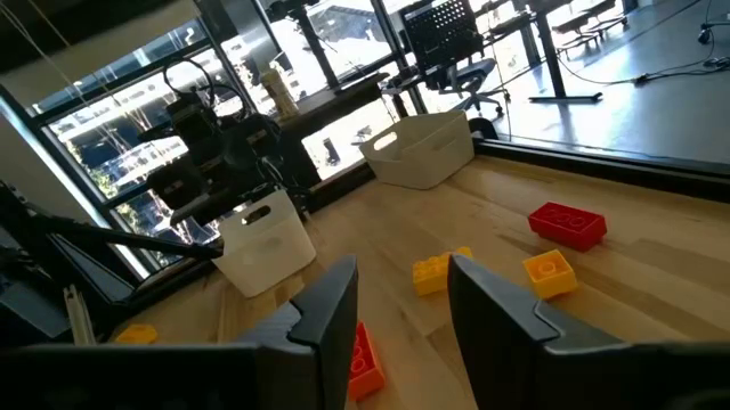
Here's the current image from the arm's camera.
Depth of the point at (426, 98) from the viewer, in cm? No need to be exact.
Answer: Approx. 309 cm.
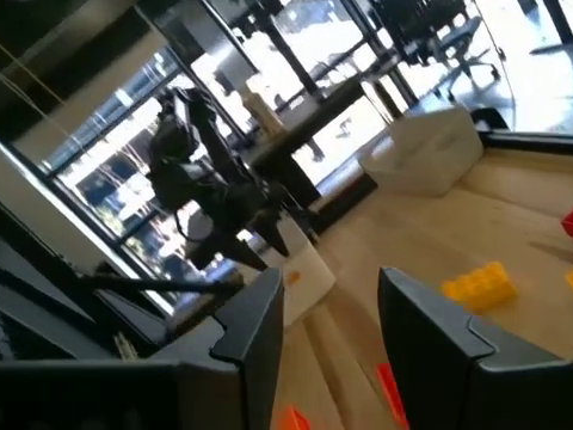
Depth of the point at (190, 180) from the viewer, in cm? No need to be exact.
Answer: Approx. 52 cm.
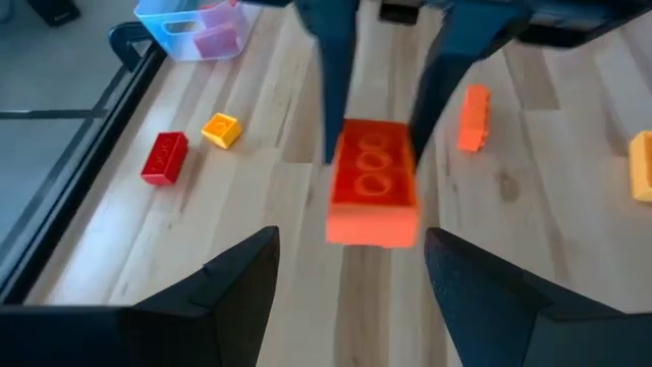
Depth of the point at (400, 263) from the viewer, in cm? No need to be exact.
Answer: Approx. 29 cm.
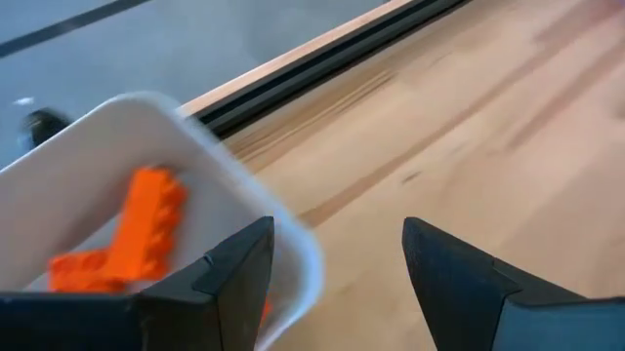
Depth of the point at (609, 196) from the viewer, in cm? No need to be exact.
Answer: Approx. 25 cm.
